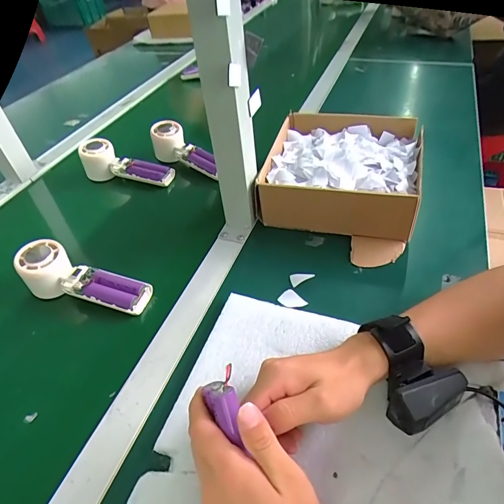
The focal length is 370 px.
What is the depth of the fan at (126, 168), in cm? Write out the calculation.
Edges: (81, 163), (175, 170)
True size: about 16.2 cm
Size in pixels = sqrt((175 - 81)^2 + (170 - 163)^2) = 94 px
Depth = focal length * true size / size in pixels = 370 * 16.2 / 94 = 63.8 cm
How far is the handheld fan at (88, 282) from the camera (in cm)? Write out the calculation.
Edges: (15, 254), (142, 312)
True size: about 17.2 cm
Size in pixels = sqrt((142 - 15)^2 + (312 - 254)^2) = 140 px
Depth = focal length * true size / size in pixels = 370 * 17.2 / 140 = 45.5 cm
